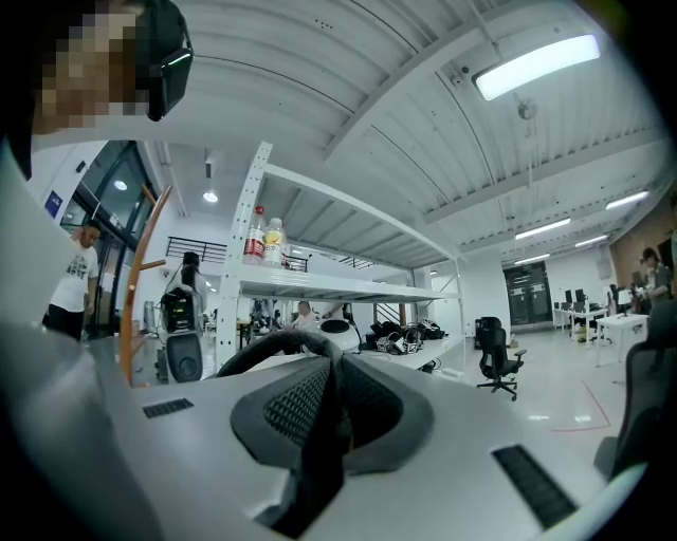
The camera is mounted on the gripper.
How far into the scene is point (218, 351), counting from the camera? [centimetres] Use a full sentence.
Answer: The camera sees point (218, 351) at a depth of 32.6 centimetres.
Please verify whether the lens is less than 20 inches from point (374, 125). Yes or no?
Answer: no
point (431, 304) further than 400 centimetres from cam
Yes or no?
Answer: no
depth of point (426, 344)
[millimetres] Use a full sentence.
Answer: The distance between the lens and point (426, 344) is 1067 millimetres.
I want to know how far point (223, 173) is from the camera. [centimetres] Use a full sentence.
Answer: In camera coordinates, point (223, 173) has a depth of 310.1 centimetres.
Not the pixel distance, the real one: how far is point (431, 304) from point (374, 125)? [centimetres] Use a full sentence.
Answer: The straight-line distance between point (431, 304) and point (374, 125) is 194.8 centimetres.
